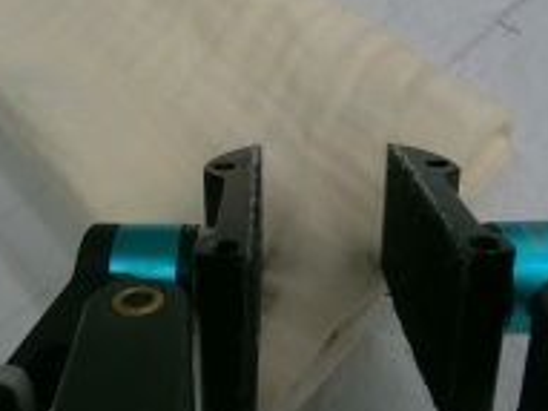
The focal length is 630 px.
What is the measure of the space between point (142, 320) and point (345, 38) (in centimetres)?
7.1

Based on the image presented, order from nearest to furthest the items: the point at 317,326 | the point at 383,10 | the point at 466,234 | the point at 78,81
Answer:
the point at 466,234 → the point at 317,326 → the point at 78,81 → the point at 383,10

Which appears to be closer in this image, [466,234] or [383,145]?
[466,234]

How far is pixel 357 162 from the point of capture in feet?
0.342

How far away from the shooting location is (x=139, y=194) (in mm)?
105

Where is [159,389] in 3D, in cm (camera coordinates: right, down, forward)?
(-1.0, 1.5, 5.3)

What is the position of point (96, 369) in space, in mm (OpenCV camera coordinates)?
(-16, 14, 55)

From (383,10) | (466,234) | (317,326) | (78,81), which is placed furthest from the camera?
(383,10)

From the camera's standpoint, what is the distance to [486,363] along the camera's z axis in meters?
0.072

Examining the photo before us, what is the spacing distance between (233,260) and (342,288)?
0.035 m

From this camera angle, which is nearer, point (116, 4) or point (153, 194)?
point (153, 194)

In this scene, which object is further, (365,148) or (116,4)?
(116,4)

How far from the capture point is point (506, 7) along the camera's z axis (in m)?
0.154

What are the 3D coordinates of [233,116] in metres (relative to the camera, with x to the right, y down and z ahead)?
(-0.007, -0.016, 0.111)

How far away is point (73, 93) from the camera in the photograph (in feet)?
0.391

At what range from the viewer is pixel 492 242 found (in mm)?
69

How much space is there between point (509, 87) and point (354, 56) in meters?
0.050

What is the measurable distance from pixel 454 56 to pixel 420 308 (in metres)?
0.084

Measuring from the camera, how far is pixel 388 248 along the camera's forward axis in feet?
0.311

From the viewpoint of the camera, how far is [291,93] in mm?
110

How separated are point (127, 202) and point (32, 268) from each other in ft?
0.100

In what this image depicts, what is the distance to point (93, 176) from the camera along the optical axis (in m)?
0.109

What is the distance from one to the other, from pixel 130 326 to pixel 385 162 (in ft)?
0.163
